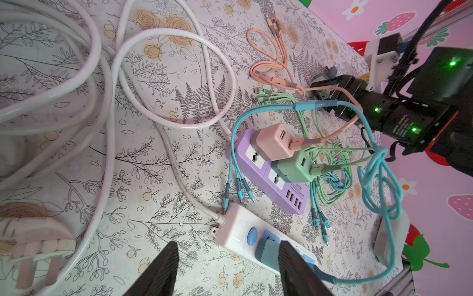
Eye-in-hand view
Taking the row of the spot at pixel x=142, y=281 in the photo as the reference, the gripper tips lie above it.
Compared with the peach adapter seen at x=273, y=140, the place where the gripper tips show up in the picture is lower.
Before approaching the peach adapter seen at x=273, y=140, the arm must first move 5.7 cm right and 1.1 cm up.
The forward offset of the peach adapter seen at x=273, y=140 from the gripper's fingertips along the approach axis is 12.6 cm.
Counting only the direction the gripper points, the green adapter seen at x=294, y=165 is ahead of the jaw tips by 12.5 cm.
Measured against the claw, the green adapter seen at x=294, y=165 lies right.
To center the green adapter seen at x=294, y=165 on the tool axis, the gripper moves 8.8 cm right and 2.1 cm down.
